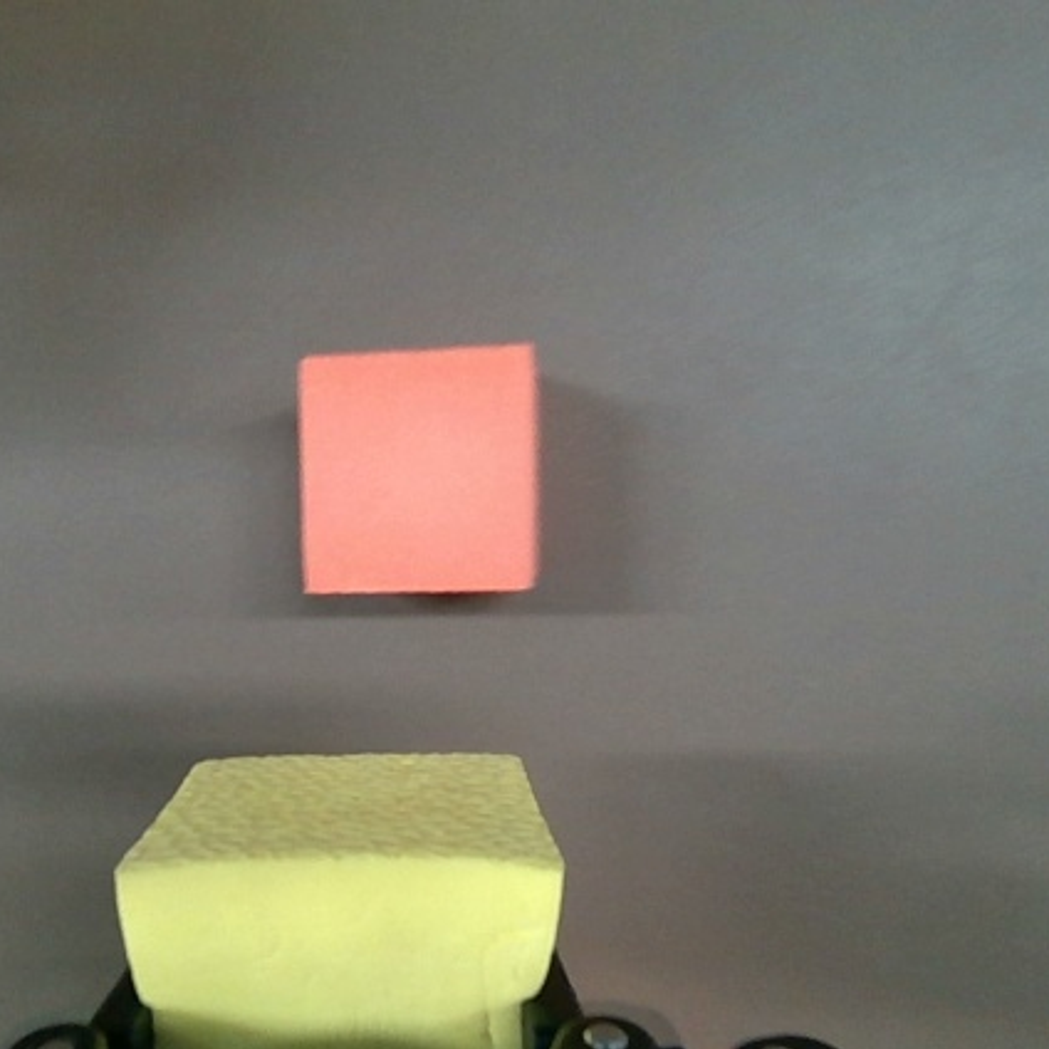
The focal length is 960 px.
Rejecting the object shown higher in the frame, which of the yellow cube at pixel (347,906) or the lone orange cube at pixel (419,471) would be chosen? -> the yellow cube
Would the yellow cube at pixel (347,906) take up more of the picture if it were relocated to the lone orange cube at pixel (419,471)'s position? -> no
